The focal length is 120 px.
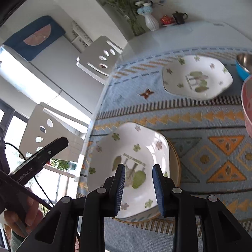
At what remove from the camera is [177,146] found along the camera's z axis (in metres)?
0.225

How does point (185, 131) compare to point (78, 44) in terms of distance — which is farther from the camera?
point (78, 44)

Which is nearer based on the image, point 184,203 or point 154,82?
point 184,203

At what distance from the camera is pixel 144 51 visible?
1.691 ft

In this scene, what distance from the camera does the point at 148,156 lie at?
0.758 ft

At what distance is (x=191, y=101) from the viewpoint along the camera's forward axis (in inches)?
10.07

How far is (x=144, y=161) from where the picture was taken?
233 millimetres

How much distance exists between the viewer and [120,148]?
26.6 cm

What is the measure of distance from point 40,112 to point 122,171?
74.2cm

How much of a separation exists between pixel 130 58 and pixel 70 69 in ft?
2.387

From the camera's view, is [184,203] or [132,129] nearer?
[184,203]

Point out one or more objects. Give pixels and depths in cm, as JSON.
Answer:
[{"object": "white floral plate", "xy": [136, 147], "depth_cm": 25.0}, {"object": "tan-rimmed plate", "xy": [176, 161], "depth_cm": 17.8}]

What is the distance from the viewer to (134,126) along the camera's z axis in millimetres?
249

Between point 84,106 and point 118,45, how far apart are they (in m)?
0.648

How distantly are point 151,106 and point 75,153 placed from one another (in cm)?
62.1

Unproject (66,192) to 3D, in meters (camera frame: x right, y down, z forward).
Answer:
(-0.910, 0.940, 1.418)

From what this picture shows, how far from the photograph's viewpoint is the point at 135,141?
251 millimetres

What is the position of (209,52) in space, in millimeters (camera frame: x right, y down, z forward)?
(301, -292, 303)
